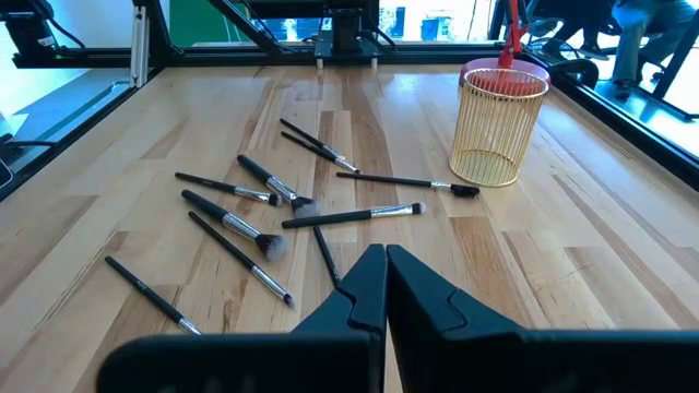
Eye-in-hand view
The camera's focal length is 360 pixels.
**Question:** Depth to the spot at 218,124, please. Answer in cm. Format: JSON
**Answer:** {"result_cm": 48.7}

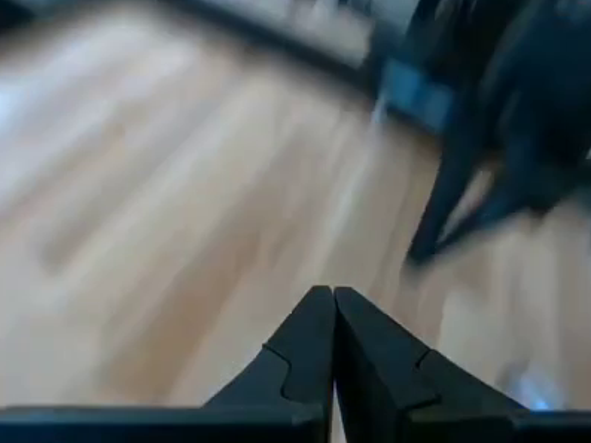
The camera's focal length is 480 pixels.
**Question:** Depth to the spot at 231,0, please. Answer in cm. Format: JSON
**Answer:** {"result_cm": 54.0}

